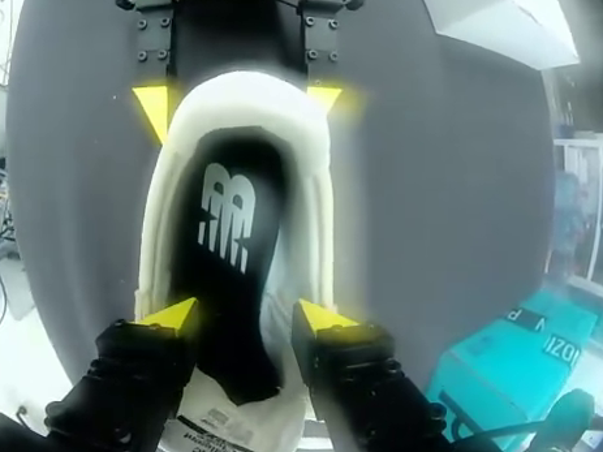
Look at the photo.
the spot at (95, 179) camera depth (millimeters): 145
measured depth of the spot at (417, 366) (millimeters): 273
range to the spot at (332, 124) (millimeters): 185
